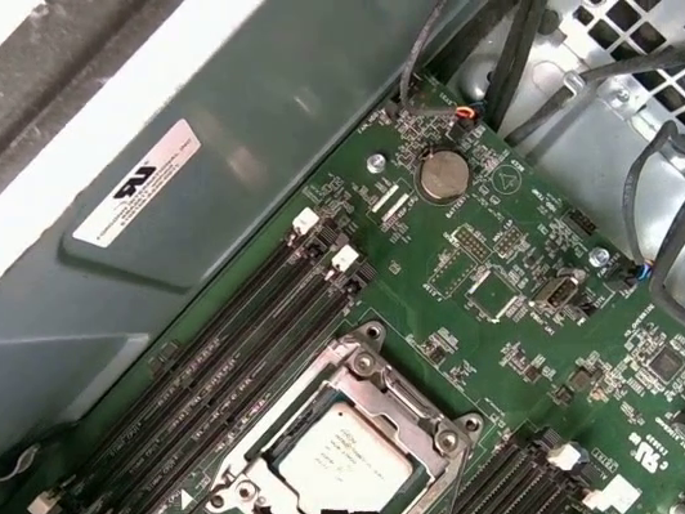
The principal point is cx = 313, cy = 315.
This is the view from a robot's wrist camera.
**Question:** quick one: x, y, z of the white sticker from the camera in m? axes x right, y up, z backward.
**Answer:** -0.033, 0.026, -0.103

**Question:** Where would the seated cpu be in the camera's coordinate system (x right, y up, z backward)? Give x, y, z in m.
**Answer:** 0.011, -0.055, -0.201

